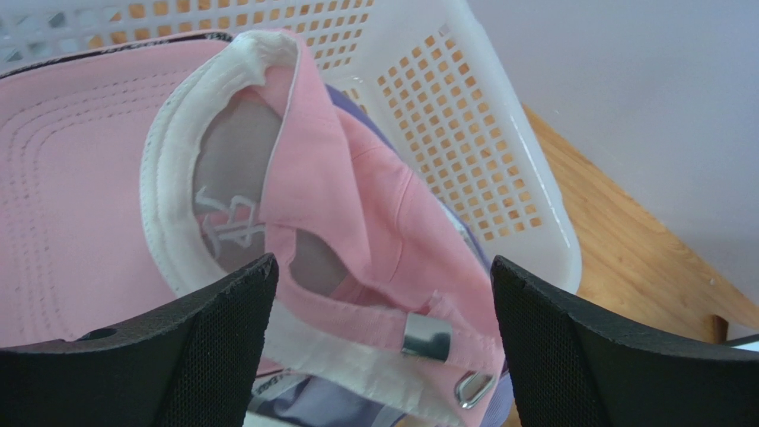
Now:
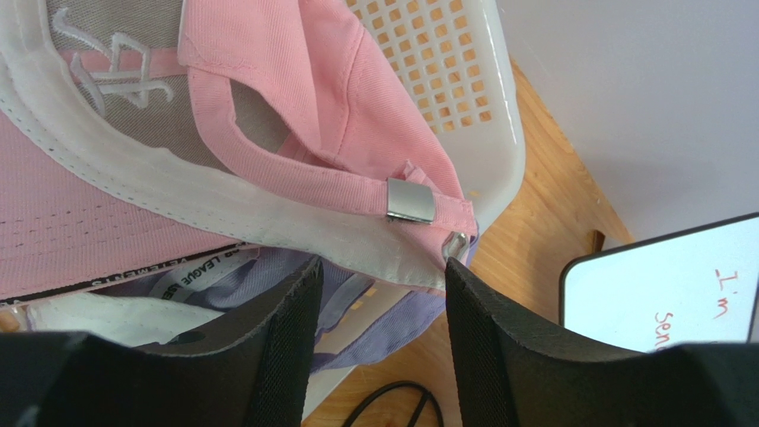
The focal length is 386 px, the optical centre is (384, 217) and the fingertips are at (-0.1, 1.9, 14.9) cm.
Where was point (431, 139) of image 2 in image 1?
[472, 263]
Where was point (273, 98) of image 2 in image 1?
[330, 240]
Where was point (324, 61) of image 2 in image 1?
[379, 202]
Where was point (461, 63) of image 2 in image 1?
[507, 178]
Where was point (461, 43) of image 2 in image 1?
[504, 162]
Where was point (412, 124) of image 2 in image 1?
[454, 251]
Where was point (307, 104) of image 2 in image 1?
[359, 242]
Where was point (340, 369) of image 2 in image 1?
out of view
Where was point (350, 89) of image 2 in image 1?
[400, 223]
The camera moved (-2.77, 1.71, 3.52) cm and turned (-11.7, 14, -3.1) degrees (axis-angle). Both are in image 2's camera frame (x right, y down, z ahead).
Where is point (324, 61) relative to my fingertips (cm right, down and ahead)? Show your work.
In image 1: (379, 202)
Lens distortion: small
Without the rotation = (379, 202) rotated by (11.7, -14, 3.1) degrees = (284, 116)
Shift in y = 116 − 61 = 55 px
Pixels from centre = 116 − 217 = -101 px
Depth = (focal length × move down − pixels from centre × move ahead) / shift = (386 × 1.71 − (-101) × 3.52) / 55 = (660.06 − (-355.52)) / 55 = 1015.58 / 55 = 18.5 cm
Right of the camera = (x − centre x) × depth / focal length = (324 − 384) × 18.5 / 386 = -2.9 cm
Down from the camera = (y − centre y) × depth / focal length = (61 − 217) × 18.5 / 386 = -7.5 cm
From the fingertips = (right, down, depth) − fingertips = (-2.9, -7.5, 18.5) − (-0.1, 1.9, 14.9) = (-2.8, -9.4, 3.6) cm
Between the fingers? no
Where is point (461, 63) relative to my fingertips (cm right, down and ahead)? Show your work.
In image 1: (507, 178)
Lens distortion: small
Without the rotation = (507, 178) rotated by (11.7, -14, 3.1) degrees = (415, 103)
Shift in x = 415 − 461 = -46 px
Pixels from centre = 415 − 384 = 31 px
Depth = (focal length × move right − pixels from centre × move ahead) / shift = (386 × (-2.77) − 31 × 3.52) / (-46) = (-1069.22 − 109.12) / (-46) = -1178.34 / (-46) = 25.6 cm
Right of the camera = (x − centre x) × depth / focal length = (461 − 384) × 25.6 / 386 = 5.1 cm
Down from the camera = (y − centre y) × depth / focal length = (63 − 217) × 25.6 / 386 = -10.2 cm
From the fingertips = (right, down, depth) − fingertips = (5.1, -10.2, 25.6) − (-0.1, 1.9, 14.9) = (5.2, -12.1, 10.7) cm
Between the fingers? no
